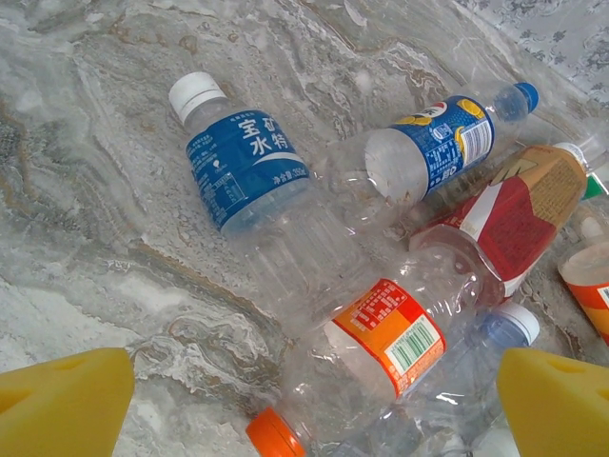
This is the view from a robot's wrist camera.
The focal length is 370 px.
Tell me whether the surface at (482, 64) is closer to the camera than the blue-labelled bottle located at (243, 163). No.
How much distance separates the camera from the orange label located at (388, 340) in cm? 20
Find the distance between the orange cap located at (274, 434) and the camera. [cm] 18
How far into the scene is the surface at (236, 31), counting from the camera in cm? 28
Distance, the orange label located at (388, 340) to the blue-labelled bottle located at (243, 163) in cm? 12
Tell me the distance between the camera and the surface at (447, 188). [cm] 32
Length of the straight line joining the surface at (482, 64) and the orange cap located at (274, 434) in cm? 39
